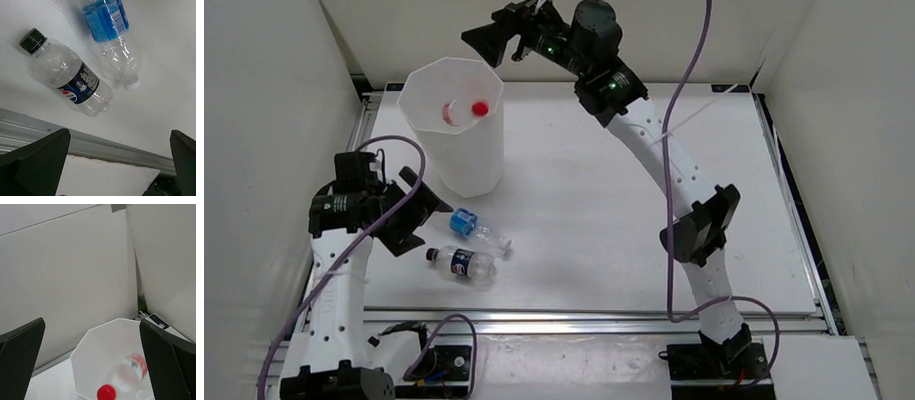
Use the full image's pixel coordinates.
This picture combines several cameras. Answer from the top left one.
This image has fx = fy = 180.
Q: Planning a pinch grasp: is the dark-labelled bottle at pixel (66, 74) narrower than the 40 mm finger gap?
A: No
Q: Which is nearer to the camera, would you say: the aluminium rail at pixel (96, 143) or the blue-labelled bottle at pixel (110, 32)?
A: blue-labelled bottle
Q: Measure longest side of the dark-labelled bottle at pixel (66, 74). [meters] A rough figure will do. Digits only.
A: 0.15
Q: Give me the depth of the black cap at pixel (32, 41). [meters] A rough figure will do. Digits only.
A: 0.22
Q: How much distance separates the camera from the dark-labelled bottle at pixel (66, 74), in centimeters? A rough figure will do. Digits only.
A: 25
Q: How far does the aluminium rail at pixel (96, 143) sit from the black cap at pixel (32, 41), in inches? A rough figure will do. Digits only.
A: 10
